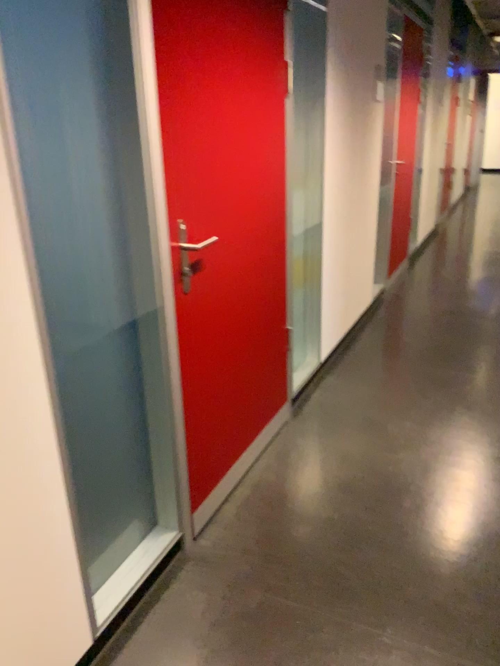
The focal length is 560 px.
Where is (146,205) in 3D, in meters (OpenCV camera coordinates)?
(-0.29, -0.33, 1.55)

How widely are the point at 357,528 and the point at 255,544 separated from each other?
1.24 ft

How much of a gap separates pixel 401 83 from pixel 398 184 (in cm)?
82

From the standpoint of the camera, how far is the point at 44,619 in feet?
4.39

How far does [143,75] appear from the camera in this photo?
4.73 feet

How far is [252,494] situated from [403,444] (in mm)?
767

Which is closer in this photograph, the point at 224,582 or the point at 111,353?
the point at 111,353

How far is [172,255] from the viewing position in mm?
1658

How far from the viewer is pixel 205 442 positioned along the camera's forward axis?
6.70ft

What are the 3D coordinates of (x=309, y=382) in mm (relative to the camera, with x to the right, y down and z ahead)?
(341, 317, 3113)

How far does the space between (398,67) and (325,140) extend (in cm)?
203

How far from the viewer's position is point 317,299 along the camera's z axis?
3047 mm

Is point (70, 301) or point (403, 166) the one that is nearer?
point (70, 301)

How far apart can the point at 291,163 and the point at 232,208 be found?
941mm

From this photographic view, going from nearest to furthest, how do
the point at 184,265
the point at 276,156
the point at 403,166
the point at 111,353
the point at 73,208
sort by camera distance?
the point at 73,208, the point at 111,353, the point at 184,265, the point at 276,156, the point at 403,166

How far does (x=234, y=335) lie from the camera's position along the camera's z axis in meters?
2.14

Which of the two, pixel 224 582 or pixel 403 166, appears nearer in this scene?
pixel 224 582

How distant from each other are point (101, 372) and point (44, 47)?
0.83 m

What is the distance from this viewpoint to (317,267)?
297cm

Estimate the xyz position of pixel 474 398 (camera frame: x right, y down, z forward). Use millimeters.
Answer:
(1186, 382, 2936)

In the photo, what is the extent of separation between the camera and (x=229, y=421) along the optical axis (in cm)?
221

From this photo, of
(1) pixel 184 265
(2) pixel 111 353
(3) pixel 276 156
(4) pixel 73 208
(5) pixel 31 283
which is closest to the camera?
(5) pixel 31 283

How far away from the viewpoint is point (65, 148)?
1349 millimetres
